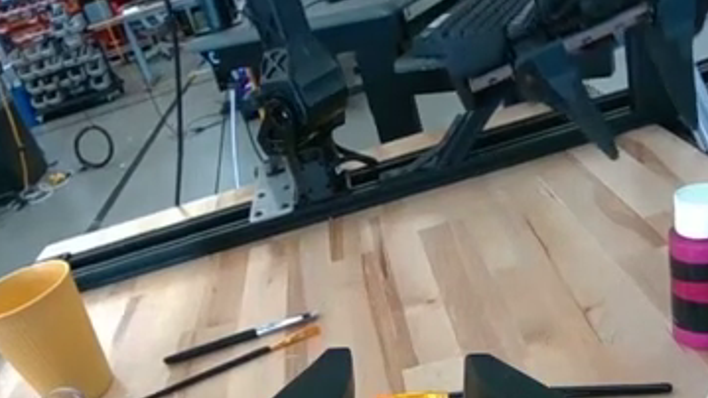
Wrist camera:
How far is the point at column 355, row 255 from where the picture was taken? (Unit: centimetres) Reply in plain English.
The point at column 355, row 255 lies at roughly 63.8 cm from the camera.
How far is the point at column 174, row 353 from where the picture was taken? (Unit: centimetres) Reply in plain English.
The point at column 174, row 353 lies at roughly 55.9 cm from the camera.
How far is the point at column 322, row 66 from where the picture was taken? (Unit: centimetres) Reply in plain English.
The point at column 322, row 66 lies at roughly 64.8 cm from the camera.
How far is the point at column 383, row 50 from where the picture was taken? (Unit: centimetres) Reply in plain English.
The point at column 383, row 50 lies at roughly 140.9 cm from the camera.
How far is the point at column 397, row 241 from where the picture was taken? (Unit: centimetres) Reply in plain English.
The point at column 397, row 241 lies at roughly 64.2 cm from the camera.
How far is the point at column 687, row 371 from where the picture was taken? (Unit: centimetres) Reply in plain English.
The point at column 687, row 371 lies at roughly 38.8 cm from the camera.
